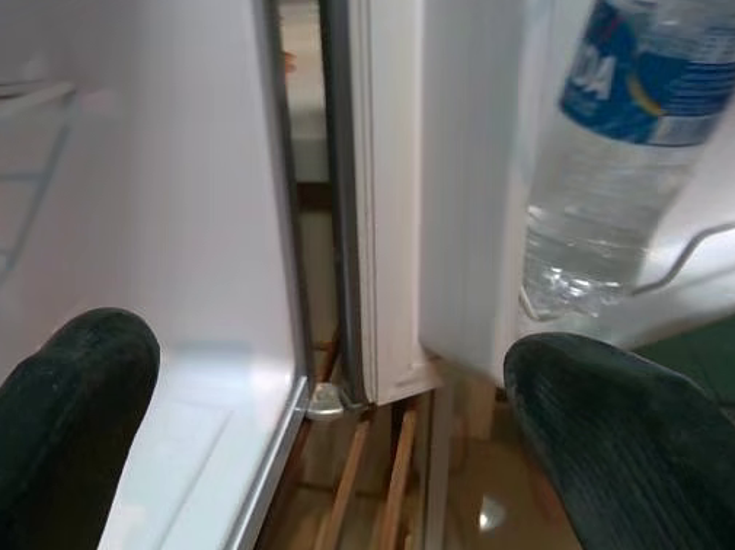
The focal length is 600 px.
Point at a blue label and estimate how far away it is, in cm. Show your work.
Location: (658, 90)
Endpoints: (640, 143), (663, 38)
Size in the image = √((663 - 640)² + (143 - 38)²) = 107 px
Physical size ≈ 4.6 cm
Distance from the camera = focal length × physical size / size in the image = 600 × 4.6 / 107 = 25.8 cm
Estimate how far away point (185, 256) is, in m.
0.336
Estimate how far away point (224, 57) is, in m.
0.275
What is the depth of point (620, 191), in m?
0.296
